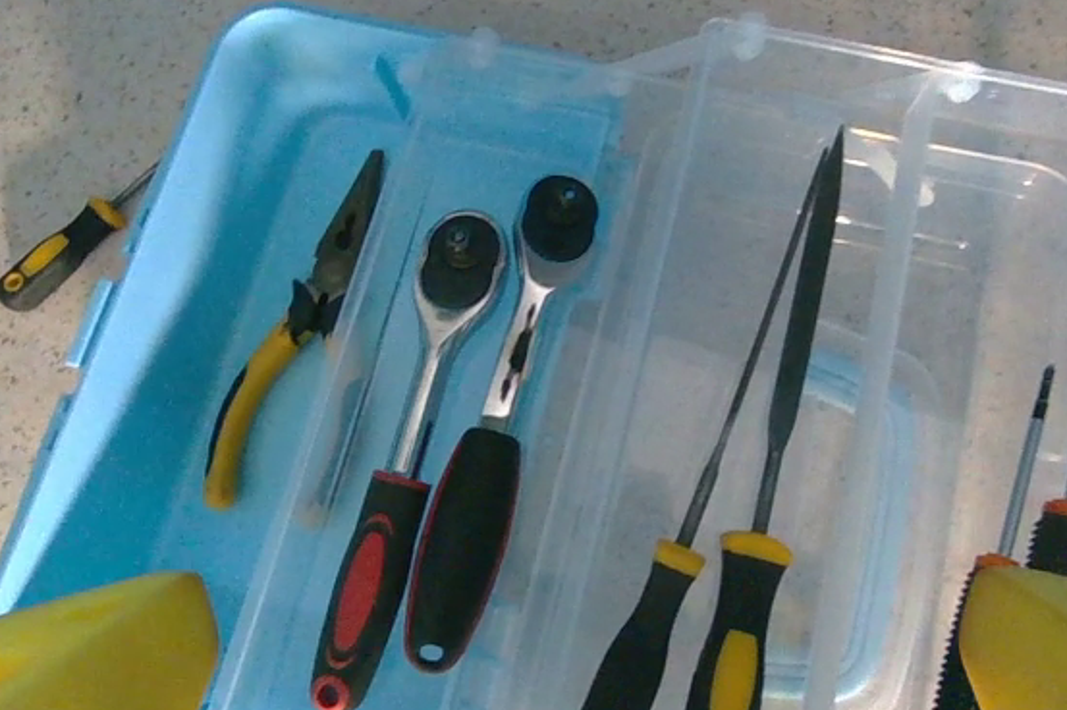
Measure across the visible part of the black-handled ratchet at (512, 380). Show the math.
Actual span ≈ 14.9 cm
Endpoints: (424, 670), (575, 178)
Span in the image = √((575 − 424)² + (670 − 178)²) = 515 px
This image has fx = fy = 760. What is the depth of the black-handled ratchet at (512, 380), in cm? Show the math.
Distance = focal length × actual span / span in the image = 760 × 14.9 / 515 = 22.0 cm
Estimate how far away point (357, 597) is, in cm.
20.8
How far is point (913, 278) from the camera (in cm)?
31.2
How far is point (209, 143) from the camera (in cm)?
28.1
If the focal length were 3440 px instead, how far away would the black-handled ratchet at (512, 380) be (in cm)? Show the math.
Distance = focal length × actual span / span in the image = 3440 × 14.9 / 515 = 99.5 cm
